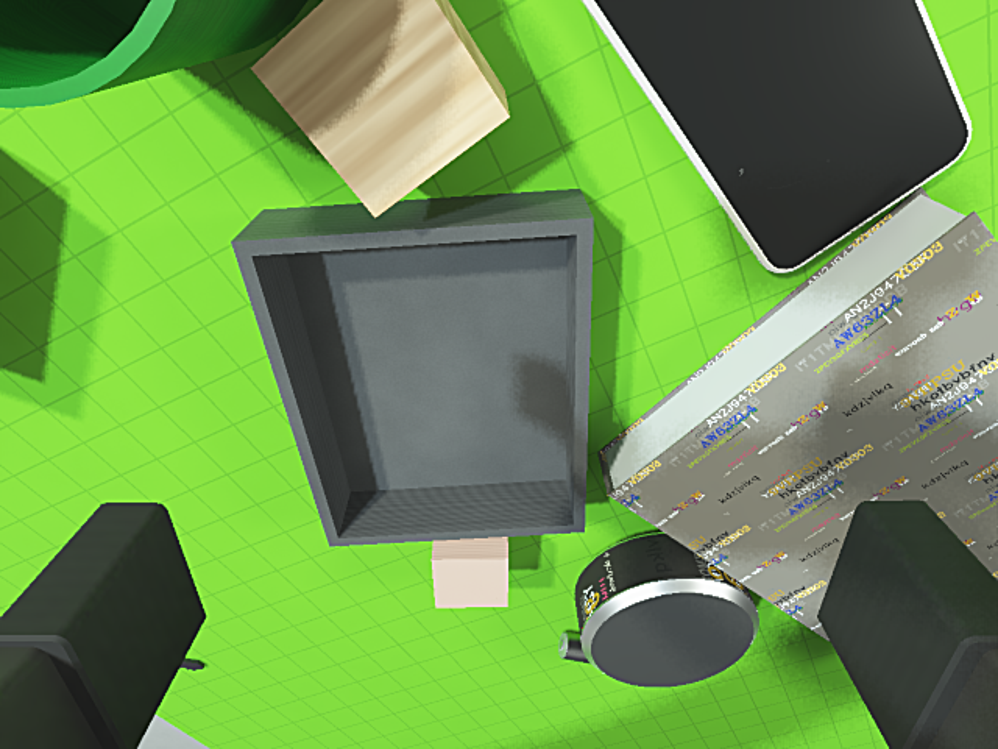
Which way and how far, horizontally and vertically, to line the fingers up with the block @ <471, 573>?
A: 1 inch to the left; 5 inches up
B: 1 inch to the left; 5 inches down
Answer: B
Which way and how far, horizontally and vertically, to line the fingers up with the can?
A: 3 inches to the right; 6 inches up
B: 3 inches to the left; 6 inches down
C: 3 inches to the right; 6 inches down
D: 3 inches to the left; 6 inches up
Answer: C
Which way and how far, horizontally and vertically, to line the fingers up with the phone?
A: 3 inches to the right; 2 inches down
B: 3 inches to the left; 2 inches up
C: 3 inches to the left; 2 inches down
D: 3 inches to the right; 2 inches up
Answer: D
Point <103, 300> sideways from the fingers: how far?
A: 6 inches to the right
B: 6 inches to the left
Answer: B
